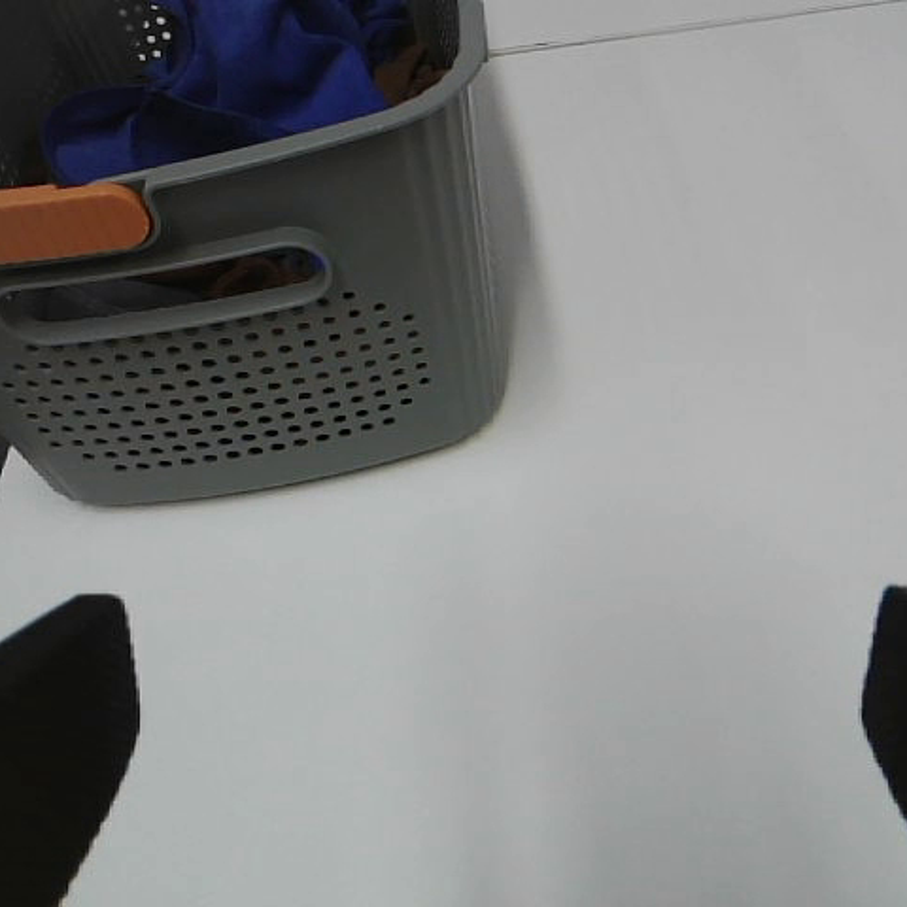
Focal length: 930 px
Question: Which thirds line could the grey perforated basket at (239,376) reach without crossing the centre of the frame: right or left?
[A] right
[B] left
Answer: B

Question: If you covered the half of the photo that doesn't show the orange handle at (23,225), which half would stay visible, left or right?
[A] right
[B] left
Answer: B

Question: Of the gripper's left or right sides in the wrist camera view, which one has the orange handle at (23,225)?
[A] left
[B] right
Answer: A

